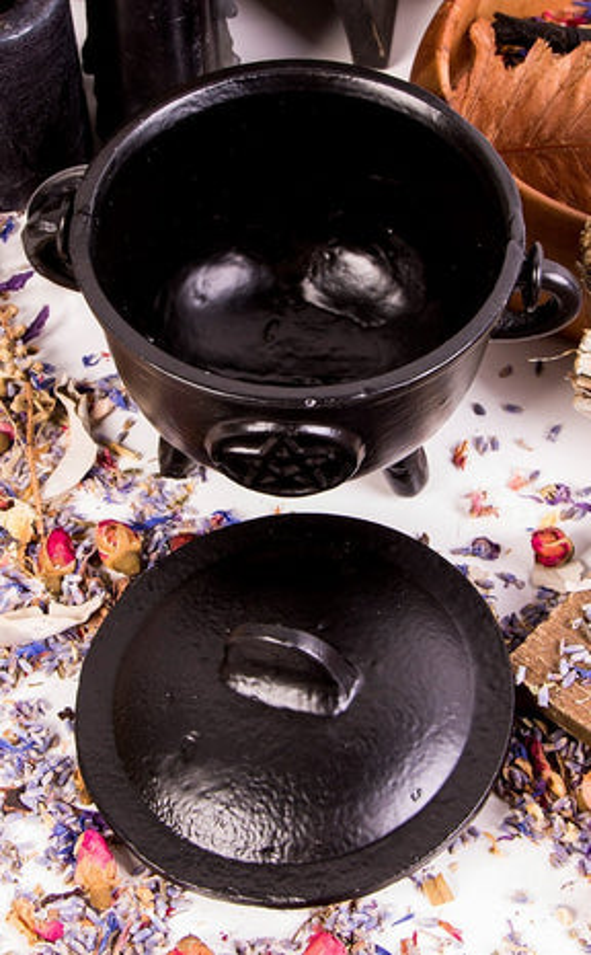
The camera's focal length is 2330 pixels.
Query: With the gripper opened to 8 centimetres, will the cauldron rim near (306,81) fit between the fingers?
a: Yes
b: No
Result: b
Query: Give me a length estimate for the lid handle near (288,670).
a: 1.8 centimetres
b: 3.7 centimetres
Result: b
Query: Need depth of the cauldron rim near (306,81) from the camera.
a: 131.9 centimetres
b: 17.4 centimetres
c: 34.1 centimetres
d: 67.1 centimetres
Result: d
